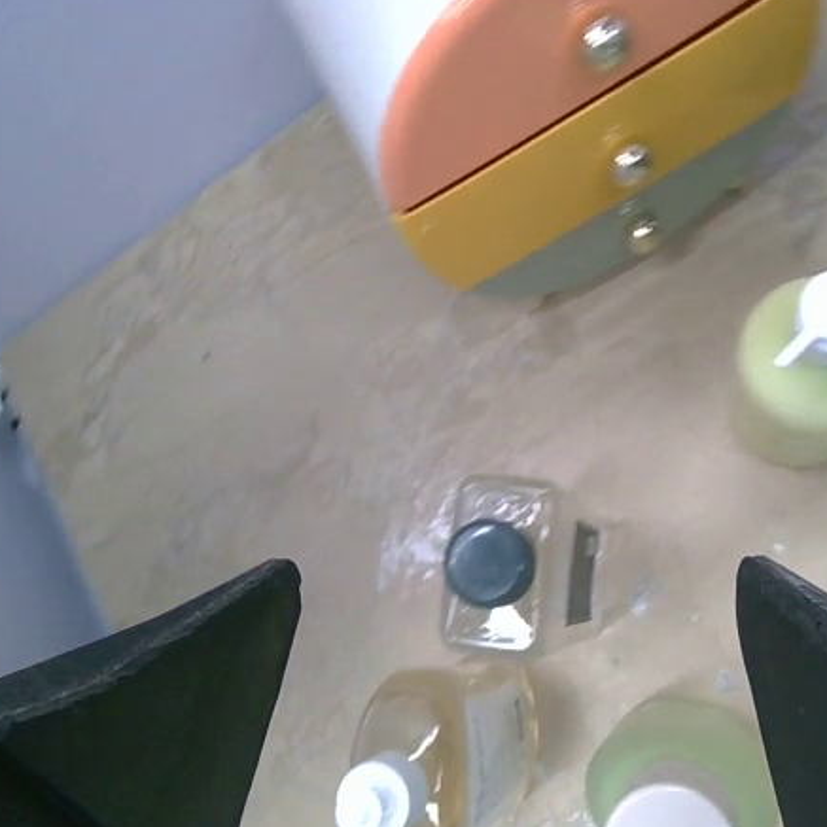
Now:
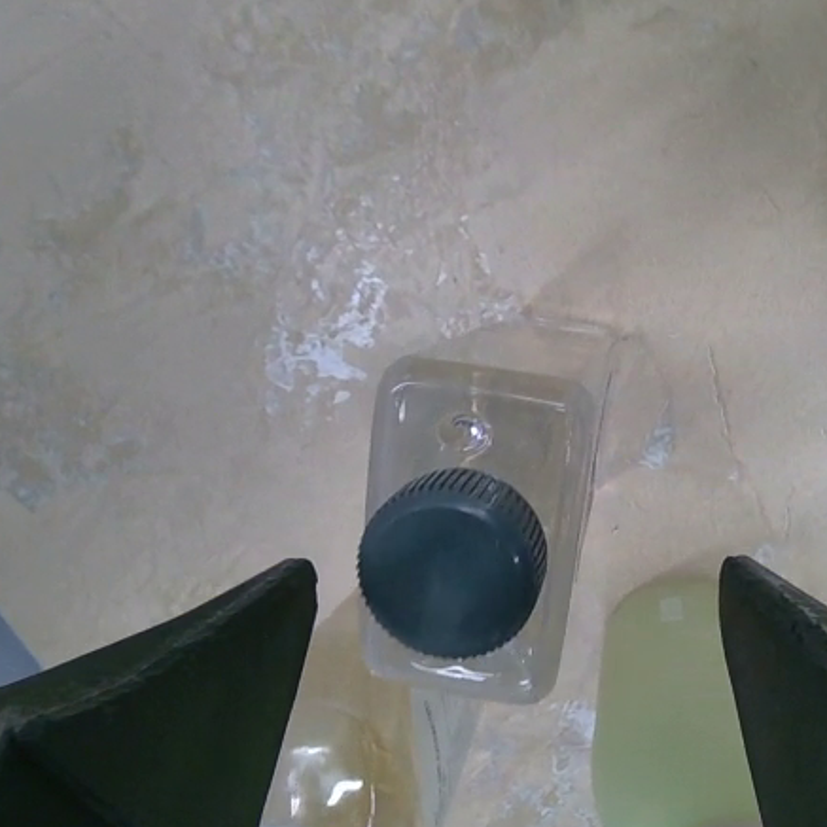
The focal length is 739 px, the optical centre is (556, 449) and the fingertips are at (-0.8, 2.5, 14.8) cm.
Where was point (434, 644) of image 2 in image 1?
[482, 594]
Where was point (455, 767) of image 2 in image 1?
[495, 777]
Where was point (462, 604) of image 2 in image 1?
[495, 572]
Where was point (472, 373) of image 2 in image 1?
[502, 478]
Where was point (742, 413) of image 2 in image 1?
[697, 572]
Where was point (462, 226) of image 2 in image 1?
[510, 461]
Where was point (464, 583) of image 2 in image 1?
[496, 562]
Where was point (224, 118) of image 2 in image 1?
[372, 408]
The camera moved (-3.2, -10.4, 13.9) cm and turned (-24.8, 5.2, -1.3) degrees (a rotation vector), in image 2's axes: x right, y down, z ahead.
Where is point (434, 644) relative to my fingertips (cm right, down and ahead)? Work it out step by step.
In image 1: (482, 594)
Lens distortion: small
Without the rotation = (482, 594) rotated by (24.8, -5.2, 1.3) degrees = (412, 266)
Disparity in y = 266 - 644 = -378 px
Pixels from centre = 266 - 449 = -183 px
Depth = (focal length · move down - pixels from centre · move ahead) / disparity = (739 · (-10.4) - (-183) · 13.9) / (-378) = (-7685.6 - (-2543.7)) / (-378) = -5141.9 / (-378) = 13.6 cm
Right of the camera = (x - centre x) · depth / focal length = (434 - 556) · 13.6 / 739 = -2.2 cm
Down from the camera = (y - centre y) · depth / focal length = (644 - 449) · 13.6 / 739 = 3.6 cm
Offset = (right, down, depth) - fingertips = (-2.2, 3.6, 13.6) - (-0.8, 2.5, 14.8) = (-1.4, 1.1, -1.2) cm
Would the fingertips close on that exact spot? yes
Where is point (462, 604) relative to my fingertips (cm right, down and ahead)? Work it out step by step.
In image 1: (495, 572)
Lens distortion: small
Without the rotation = (495, 572) rotated by (24.8, -5.2, 1.3) degrees = (424, 243)
Disparity in y = 243 - 604 = -361 px
Pixels from centre = 243 - 449 = -206 px
Depth = (focal length · move down - pixels from centre · move ahead) / disparity = (739 · (-10.4) - (-206) · 13.9) / (-361) = (-7685.6 - (-2863.4)) / (-361) = -4822.2 / (-361) = 13.4 cm
Right of the camera = (x - centre x) · depth / focal length = (462 - 556) · 13.4 / 739 = -1.7 cm
Down from the camera = (y - centre y) · depth / focal length = (604 - 449) · 13.4 / 739 = 2.8 cm
Offset = (right, down, depth) - fingertips = (-1.7, 2.8, 13.4) - (-0.8, 2.5, 14.8) = (-0.9, 0.3, -1.4) cm
Would the fingertips close on that exact spot? yes
